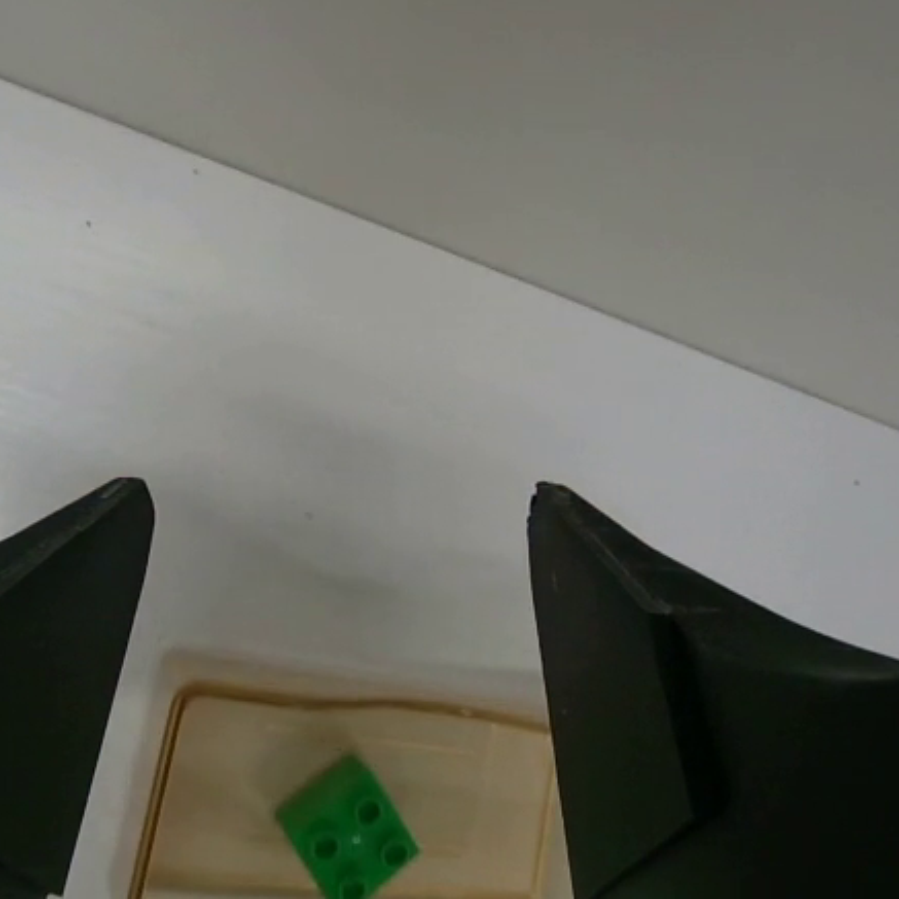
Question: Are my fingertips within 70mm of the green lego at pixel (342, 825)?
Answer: no

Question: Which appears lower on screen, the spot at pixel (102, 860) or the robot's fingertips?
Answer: the spot at pixel (102, 860)

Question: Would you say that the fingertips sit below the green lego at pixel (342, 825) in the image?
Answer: no

